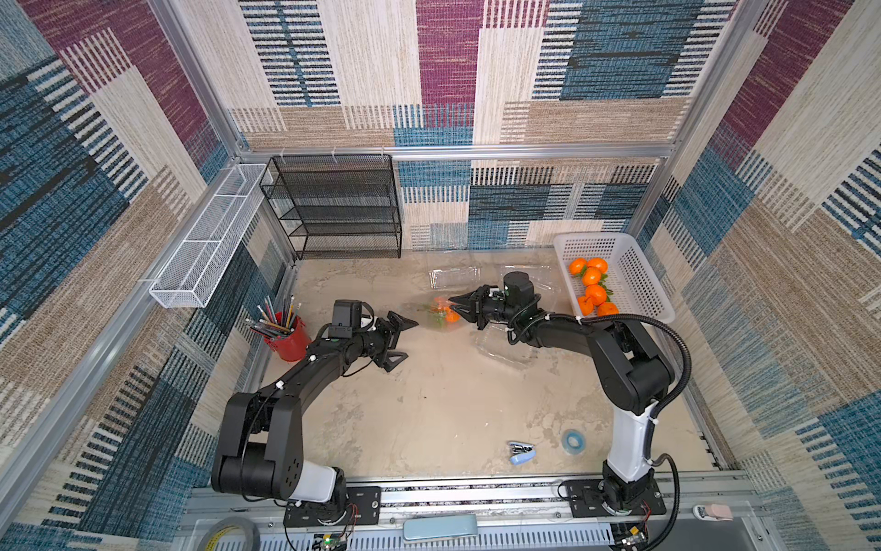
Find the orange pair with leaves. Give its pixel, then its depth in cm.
(578, 266), 110.9 cm
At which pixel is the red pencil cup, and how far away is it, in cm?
(285, 330), 93.1 cm
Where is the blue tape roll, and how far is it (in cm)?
(573, 441), 83.0 cm
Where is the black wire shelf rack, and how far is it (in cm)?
(333, 207), 112.5 cm
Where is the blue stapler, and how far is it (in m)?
(521, 453), 0.799 m
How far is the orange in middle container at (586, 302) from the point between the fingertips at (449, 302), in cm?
41.8
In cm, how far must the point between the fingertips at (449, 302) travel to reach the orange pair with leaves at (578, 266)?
46.8
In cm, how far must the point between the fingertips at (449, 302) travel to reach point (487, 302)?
11.1
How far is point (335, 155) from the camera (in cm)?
94.1
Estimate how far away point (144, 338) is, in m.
0.661
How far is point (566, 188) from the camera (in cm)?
109.0
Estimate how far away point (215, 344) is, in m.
0.858
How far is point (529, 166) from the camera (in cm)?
102.3
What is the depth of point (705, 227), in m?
0.880
